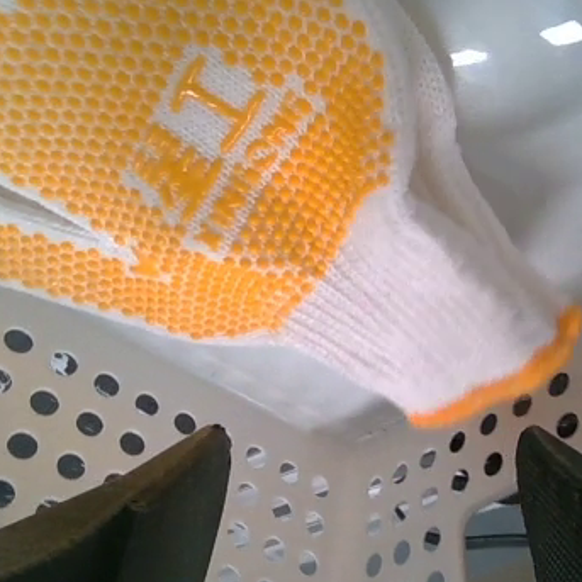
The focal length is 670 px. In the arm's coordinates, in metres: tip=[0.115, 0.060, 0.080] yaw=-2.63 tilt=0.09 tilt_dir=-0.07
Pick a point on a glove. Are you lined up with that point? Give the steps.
Glove: pixel (185, 133)
Where the gripper would land: (390, 293)
Offset right in the picture ~ -0.050 m
Offset up in the picture ~ 0.042 m
Picture right, in the arm's axes = (cos(yaw), sin(yaw)) = (cos(-2.63), sin(-2.63)) = (-0.872, -0.490)
Picture up, in the arm's axes = (-sin(yaw), cos(yaw)) = (0.490, -0.872)
Move = offset right * picture right + offset up * picture up = -0.050 * (-0.872, -0.490) + 0.042 * (0.490, -0.872) = (0.064, -0.012) m
New position = tip + move = (0.115, 0.060) + (0.064, -0.012) = (0.179, 0.048) m
Length of the move = sqrt(0.064**2 + (-0.012)**2) = 0.065 m
Lined up (within 0.02 m)? 0.065 >= 0.02, so no
